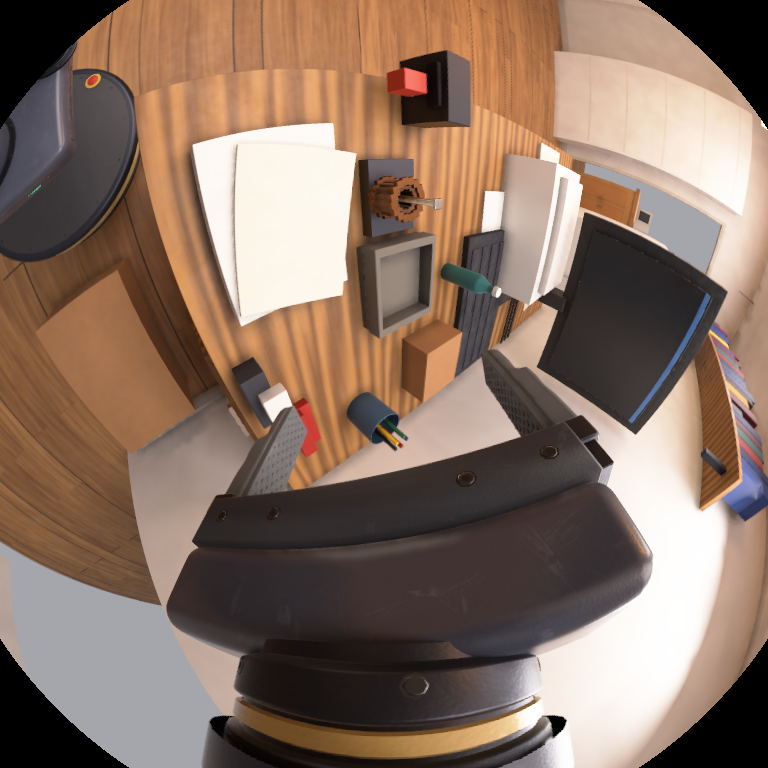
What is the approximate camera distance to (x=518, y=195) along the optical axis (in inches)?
26.92

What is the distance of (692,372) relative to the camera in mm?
1169

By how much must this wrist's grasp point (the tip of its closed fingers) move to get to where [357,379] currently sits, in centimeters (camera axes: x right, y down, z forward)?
(-7.4, -1.8, 59.3)

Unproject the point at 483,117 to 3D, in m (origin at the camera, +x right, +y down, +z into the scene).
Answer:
(0.276, -0.739, 0.481)

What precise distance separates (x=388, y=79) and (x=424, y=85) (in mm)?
64

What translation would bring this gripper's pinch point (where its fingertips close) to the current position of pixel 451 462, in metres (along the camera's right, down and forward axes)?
(0.014, 0.013, -0.092)

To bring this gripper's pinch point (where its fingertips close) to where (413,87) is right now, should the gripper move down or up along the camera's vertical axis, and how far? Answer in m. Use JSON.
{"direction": "up", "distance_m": 0.505}

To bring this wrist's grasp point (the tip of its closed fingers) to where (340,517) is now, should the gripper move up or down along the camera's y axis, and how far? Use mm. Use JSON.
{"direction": "down", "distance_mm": 25}

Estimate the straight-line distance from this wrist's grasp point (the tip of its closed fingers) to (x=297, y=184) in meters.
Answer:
0.37

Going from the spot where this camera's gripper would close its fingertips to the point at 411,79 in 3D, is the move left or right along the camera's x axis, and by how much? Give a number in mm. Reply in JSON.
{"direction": "right", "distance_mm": 44}

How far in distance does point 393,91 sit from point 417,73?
0.06 metres

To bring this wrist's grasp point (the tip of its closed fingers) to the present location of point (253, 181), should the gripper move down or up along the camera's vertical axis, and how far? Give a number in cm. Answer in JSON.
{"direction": "up", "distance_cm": 28.6}

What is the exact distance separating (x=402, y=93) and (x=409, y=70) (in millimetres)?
53

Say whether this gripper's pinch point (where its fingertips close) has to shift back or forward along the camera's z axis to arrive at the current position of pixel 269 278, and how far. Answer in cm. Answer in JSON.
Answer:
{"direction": "forward", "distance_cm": 23.5}

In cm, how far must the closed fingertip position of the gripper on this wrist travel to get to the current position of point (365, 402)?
61.1

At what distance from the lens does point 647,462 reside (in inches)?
31.35

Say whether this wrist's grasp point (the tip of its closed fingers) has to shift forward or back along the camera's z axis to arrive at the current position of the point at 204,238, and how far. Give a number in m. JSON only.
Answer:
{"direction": "forward", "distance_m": 0.159}

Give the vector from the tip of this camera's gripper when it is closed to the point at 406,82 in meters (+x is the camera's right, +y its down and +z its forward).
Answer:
(0.035, -0.502, 0.105)

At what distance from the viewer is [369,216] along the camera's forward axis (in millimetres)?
464

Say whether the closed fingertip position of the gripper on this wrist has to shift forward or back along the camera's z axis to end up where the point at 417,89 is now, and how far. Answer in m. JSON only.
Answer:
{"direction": "forward", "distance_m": 0.123}
